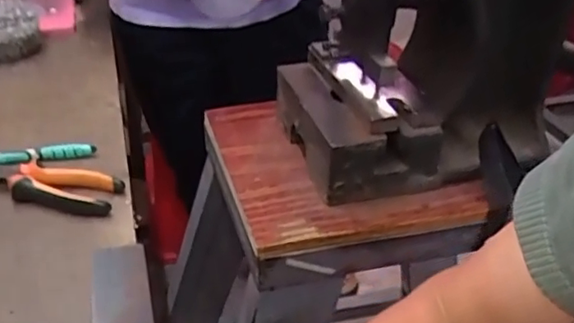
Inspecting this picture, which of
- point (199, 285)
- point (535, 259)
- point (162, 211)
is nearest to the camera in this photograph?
point (535, 259)

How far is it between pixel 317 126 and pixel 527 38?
0.240 metres

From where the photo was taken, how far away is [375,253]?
2.135 ft

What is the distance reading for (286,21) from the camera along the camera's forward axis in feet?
3.341

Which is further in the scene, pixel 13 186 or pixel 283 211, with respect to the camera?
pixel 283 211

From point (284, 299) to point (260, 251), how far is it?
0.080 meters

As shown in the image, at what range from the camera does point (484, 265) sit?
41.5 cm

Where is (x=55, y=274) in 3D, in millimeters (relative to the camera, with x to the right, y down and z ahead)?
(-207, 101, 499)

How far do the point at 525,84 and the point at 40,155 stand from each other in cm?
55.8

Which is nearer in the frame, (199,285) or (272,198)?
(272,198)

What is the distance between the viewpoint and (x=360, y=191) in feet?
2.172

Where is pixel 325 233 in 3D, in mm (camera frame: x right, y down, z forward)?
(39, 76, 625)

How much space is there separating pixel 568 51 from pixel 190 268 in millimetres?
626

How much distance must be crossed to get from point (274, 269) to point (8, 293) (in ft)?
0.868

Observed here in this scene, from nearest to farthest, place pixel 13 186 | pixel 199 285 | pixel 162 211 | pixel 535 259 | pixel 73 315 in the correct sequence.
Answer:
pixel 535 259 → pixel 73 315 → pixel 13 186 → pixel 199 285 → pixel 162 211

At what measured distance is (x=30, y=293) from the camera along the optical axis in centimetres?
48.4

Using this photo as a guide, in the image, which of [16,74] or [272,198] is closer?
[272,198]

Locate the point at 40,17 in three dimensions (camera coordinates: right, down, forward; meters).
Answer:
(-0.450, -0.262, 1.021)

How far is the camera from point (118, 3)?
0.984 metres

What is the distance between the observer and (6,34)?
2.794 ft

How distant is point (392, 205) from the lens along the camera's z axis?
0.662m

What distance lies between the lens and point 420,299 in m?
0.436

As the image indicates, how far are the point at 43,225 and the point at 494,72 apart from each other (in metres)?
0.507
